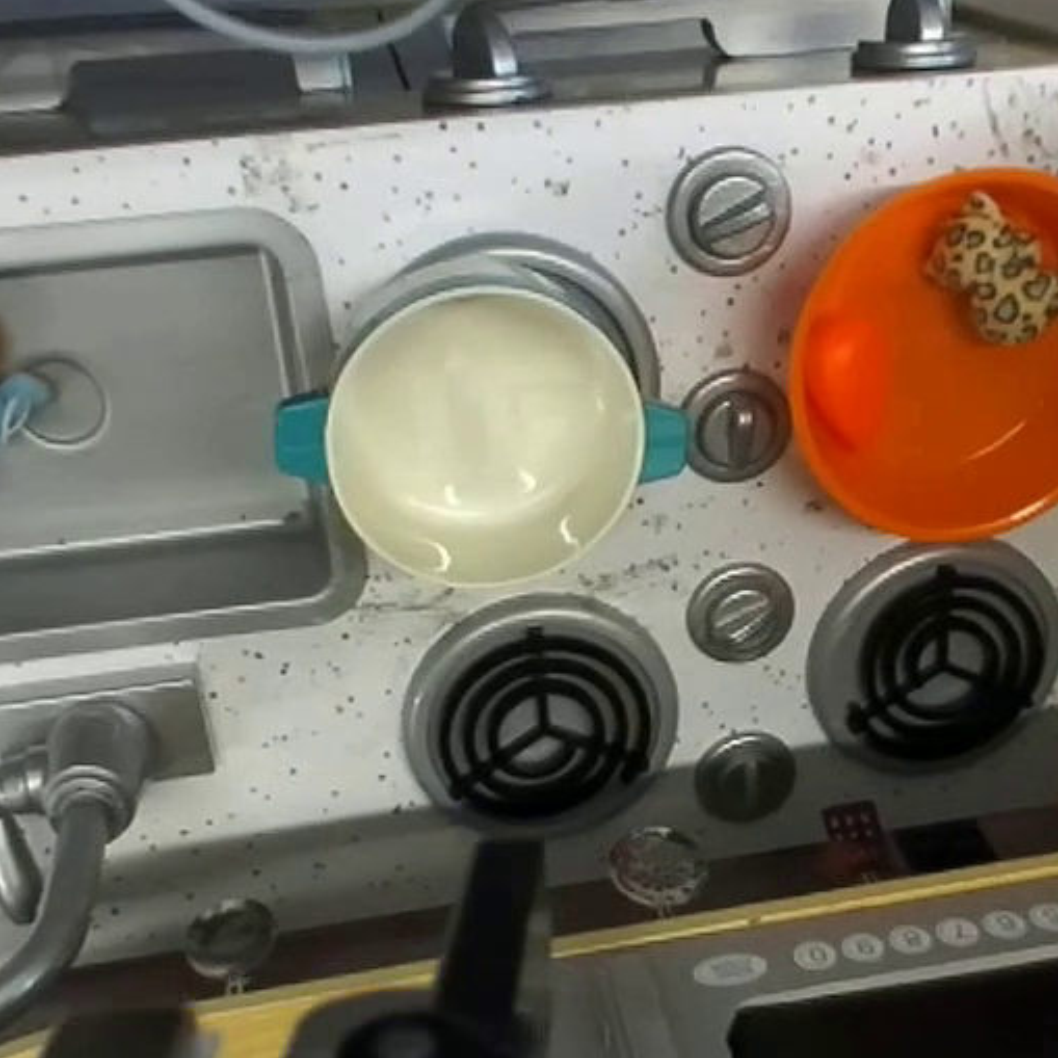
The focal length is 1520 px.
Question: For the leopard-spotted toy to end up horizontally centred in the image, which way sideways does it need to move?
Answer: left

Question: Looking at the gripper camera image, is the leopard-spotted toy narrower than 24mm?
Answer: no

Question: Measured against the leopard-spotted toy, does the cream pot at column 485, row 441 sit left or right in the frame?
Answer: left

